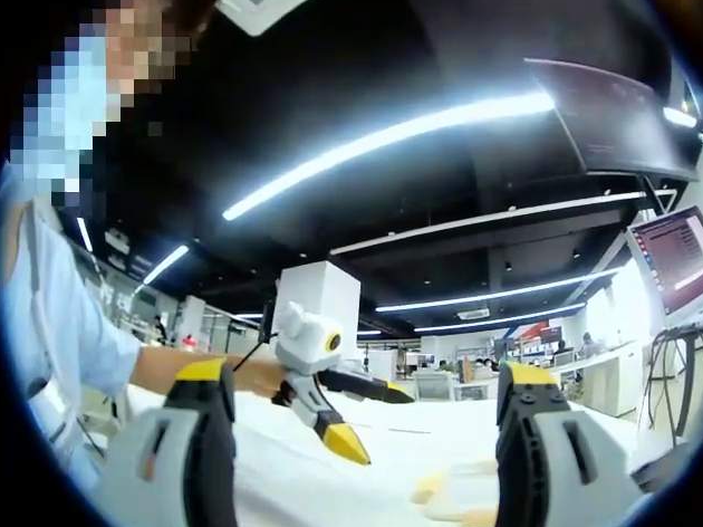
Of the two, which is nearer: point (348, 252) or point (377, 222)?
point (377, 222)

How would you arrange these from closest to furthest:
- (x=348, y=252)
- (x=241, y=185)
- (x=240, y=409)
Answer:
(x=240, y=409) → (x=241, y=185) → (x=348, y=252)

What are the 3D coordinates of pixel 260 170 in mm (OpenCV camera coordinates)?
(-1141, -1151, 2605)

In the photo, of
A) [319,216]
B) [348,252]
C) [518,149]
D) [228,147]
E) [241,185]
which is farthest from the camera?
[348,252]

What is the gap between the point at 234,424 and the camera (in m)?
0.387

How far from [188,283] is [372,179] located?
6.027 m

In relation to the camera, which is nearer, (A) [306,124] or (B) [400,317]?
(A) [306,124]

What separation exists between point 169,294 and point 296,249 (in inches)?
200.31

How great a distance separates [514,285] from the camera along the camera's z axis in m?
4.324

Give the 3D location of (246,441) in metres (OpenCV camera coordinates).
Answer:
(-0.204, 0.329, 0.311)

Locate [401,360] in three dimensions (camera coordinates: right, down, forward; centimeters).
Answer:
(103.2, 205.0, 461.0)

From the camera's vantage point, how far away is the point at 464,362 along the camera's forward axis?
7.136 ft

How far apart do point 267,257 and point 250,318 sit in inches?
100.62

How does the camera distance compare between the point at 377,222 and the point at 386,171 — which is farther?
the point at 377,222

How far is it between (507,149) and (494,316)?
14.278 ft

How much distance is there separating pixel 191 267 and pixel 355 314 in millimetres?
4214

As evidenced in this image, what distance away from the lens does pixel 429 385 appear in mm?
2049

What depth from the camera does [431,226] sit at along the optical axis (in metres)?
3.054

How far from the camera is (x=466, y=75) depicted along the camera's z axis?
1373mm

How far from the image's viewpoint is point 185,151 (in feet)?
7.298

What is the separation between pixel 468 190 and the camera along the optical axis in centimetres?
260.0

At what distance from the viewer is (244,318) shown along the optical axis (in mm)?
5930

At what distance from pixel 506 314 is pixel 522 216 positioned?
3340 mm
